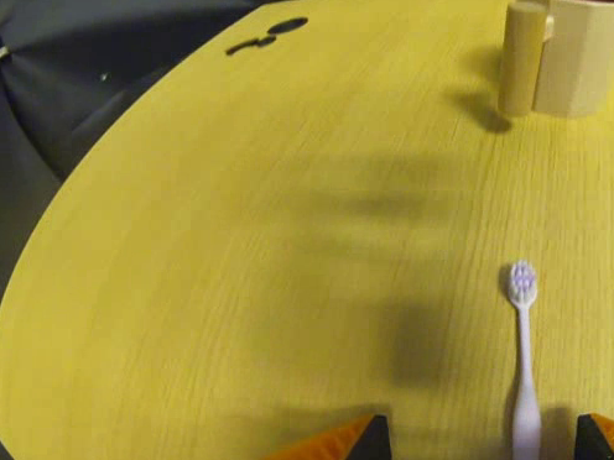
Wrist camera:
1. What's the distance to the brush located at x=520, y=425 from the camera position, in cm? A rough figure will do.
Around 11 centimeters.
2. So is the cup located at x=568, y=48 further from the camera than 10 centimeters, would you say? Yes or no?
Yes.
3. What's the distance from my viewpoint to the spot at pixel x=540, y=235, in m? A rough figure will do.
Around 0.16 meters.
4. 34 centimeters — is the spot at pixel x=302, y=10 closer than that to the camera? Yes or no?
No.
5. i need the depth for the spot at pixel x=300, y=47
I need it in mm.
Around 370 millimeters.
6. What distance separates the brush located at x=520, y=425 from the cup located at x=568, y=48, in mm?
Around 208 millimeters.
